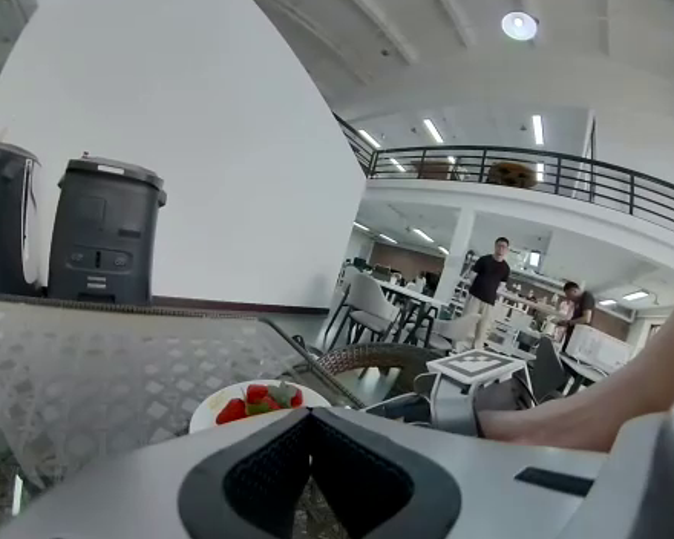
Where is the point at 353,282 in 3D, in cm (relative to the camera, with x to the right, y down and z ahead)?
(12.7, 10.1, 181.4)

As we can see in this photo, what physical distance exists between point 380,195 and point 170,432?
526.6 centimetres

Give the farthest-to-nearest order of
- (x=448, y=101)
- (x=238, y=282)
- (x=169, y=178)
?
(x=448, y=101) > (x=238, y=282) > (x=169, y=178)

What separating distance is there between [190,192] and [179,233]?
14.03 inches

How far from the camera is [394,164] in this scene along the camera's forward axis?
4.975 m

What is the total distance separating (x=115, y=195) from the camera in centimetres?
78.8

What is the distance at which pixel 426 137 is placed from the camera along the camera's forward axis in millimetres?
6375

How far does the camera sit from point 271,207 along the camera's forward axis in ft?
7.313

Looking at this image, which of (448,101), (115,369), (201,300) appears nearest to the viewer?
(115,369)

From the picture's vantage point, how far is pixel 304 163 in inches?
91.93

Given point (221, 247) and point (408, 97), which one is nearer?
point (221, 247)

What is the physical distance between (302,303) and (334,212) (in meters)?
1.225

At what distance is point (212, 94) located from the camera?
4.951 feet

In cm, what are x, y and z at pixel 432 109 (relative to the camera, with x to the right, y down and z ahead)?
(246.4, -404.4, 520.7)

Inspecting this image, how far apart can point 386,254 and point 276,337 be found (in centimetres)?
790.6

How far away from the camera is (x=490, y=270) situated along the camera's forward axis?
2.572 metres

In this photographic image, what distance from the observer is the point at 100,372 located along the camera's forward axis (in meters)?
0.174

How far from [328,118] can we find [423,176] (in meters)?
3.002

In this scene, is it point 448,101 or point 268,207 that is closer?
point 268,207

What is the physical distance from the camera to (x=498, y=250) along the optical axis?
8.389 ft

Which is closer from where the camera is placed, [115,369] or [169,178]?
[115,369]

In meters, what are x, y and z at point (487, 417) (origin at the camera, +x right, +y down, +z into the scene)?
(0.107, 0.098, 0.128)

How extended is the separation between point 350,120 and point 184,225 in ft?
20.353
